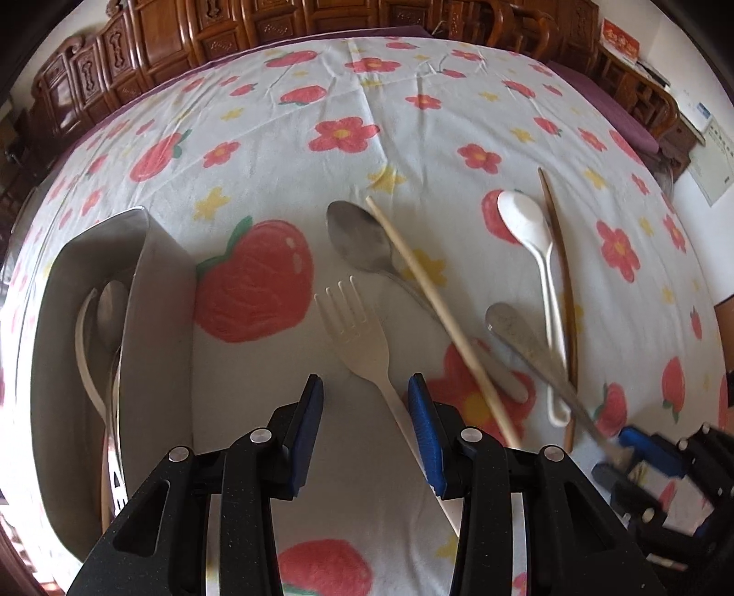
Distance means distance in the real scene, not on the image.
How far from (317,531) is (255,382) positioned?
8.1 centimetres

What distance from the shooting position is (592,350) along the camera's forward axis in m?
0.129

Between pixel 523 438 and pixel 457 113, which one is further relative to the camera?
pixel 457 113

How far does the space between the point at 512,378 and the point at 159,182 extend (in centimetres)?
31.3

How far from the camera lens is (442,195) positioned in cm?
16.7

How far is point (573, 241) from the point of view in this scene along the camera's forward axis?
6.11 inches

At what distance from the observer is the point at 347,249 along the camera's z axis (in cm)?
15.0

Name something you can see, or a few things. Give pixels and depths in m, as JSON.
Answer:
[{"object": "plastic fork", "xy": [362, 342], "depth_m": 0.135}]

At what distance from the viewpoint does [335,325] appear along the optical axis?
0.139m

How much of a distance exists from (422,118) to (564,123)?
0.642 ft

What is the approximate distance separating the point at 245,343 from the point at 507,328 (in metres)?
0.136

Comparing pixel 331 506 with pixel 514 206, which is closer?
pixel 331 506

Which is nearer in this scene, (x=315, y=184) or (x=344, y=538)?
(x=344, y=538)

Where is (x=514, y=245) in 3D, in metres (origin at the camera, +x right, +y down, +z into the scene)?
(0.092, -0.041, 0.154)

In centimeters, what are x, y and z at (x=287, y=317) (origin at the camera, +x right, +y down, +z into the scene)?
(-4.0, 0.3, 14.1)

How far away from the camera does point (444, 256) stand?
5.95 inches

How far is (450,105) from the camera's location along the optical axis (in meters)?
0.211

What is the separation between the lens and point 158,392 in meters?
0.100
